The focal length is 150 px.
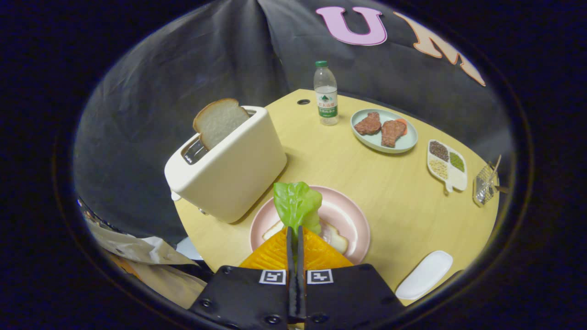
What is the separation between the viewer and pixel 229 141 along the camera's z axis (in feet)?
0.653

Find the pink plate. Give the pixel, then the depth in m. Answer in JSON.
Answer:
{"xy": [353, 220], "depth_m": 0.239}

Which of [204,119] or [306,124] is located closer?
[204,119]

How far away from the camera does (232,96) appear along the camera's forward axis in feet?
2.110

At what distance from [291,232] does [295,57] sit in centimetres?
86.6

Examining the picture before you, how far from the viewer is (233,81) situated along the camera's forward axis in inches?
23.19

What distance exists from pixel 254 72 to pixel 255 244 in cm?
87.3

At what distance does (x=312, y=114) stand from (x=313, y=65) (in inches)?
14.75

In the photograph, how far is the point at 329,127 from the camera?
0.436 metres

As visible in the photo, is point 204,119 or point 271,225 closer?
point 204,119

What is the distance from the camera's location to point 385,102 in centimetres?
50.6

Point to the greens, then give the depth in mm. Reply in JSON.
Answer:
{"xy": [297, 204], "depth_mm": 151}

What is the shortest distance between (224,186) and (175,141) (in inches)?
24.73

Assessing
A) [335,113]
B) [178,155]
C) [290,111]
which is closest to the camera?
[178,155]

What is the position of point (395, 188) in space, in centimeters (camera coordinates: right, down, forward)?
(21.4, 4.5, 27.5)

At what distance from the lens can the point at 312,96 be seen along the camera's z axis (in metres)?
0.607

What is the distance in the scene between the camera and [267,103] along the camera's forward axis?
81.0 centimetres

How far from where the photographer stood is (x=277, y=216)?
271 mm

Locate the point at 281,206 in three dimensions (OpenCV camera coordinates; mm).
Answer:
(-16, 44, 154)
